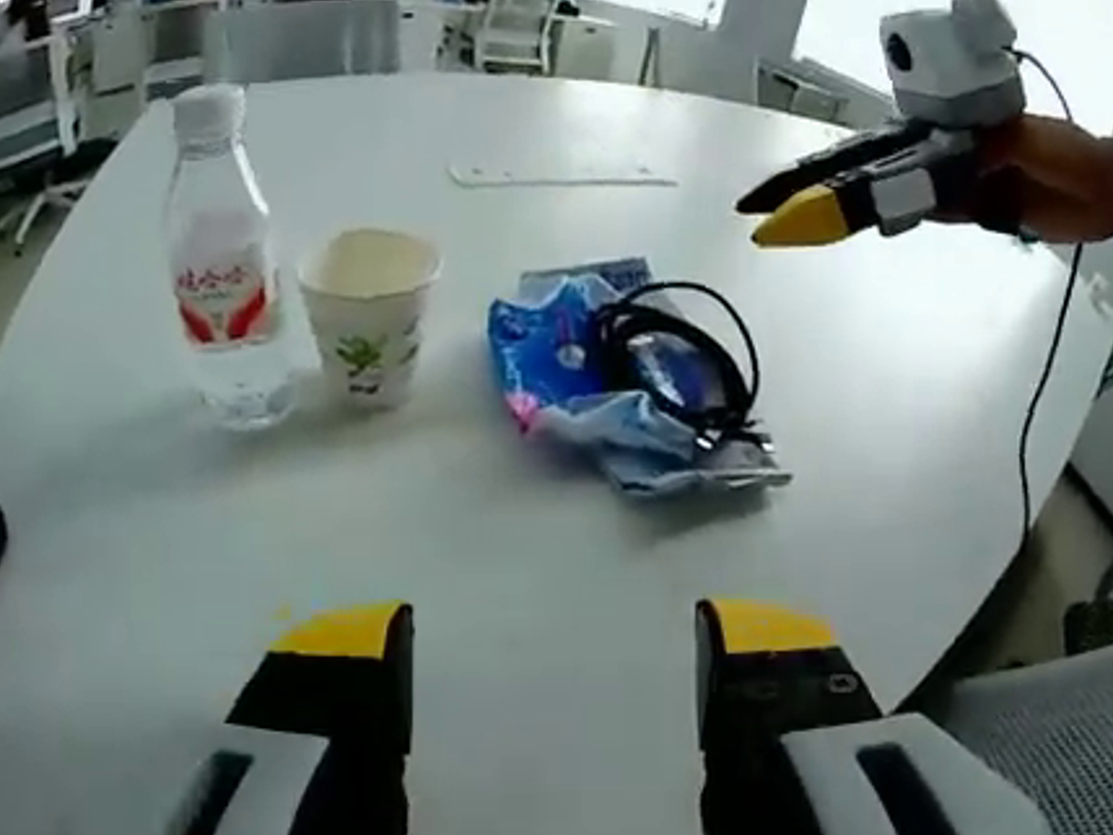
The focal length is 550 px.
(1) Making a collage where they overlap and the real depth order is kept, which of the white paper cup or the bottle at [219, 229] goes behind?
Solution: the white paper cup
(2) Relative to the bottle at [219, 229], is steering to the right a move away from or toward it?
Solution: away from
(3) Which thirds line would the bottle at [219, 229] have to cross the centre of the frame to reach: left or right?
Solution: right
